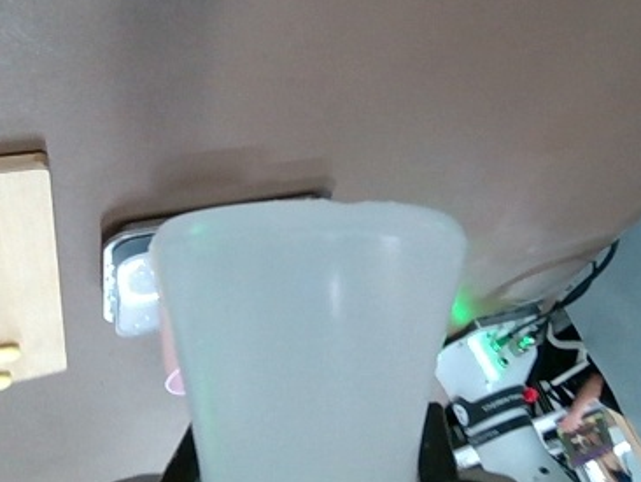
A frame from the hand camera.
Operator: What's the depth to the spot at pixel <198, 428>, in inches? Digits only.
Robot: 5.5
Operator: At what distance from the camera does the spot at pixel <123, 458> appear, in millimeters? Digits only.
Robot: 1114
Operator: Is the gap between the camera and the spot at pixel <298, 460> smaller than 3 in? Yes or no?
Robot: No.
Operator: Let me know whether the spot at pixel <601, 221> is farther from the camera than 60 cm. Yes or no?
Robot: Yes.
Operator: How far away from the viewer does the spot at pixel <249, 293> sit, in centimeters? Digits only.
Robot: 13.0
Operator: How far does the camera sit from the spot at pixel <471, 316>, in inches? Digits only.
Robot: 45.5
